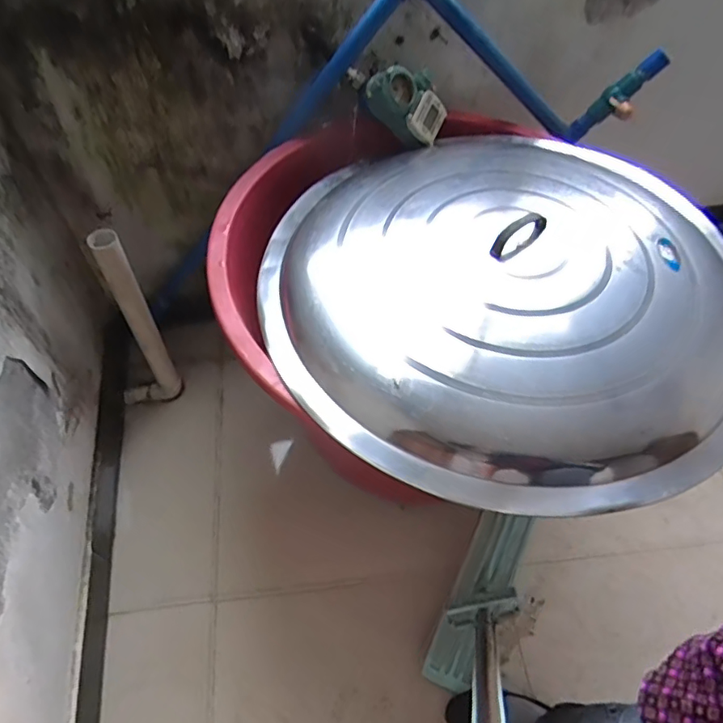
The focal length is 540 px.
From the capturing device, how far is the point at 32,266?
3.113 feet

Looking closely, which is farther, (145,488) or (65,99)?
(145,488)

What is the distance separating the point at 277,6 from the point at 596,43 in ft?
1.971

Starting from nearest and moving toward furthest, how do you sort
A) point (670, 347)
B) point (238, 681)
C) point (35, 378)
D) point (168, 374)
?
point (670, 347) < point (35, 378) < point (238, 681) < point (168, 374)

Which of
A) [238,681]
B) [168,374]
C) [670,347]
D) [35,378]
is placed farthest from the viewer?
[168,374]

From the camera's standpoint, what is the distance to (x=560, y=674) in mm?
1035

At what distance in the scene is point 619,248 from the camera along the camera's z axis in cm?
80.2

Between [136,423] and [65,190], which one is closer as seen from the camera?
[65,190]

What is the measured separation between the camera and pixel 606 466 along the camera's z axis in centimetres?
66.9

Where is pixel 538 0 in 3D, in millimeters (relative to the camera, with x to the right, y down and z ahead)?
(310, -634, 954)

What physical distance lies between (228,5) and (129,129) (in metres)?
0.286

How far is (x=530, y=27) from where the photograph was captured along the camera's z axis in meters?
1.013

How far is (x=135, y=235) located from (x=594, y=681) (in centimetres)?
128.3

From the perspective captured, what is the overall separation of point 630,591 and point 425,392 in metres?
0.805

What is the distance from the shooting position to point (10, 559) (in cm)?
78.8

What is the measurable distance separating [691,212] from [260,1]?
782 millimetres

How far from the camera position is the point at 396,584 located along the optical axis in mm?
1122

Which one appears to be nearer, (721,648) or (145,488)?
(721,648)

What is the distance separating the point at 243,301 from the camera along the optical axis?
2.646ft

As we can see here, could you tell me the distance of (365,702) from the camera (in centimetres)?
101.1

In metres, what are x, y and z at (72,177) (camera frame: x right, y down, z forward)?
(-0.552, -0.351, 1.037)

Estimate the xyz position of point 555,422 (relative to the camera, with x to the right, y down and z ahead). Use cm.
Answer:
(23.4, 7.3, 65.3)

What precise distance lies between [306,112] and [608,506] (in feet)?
2.795
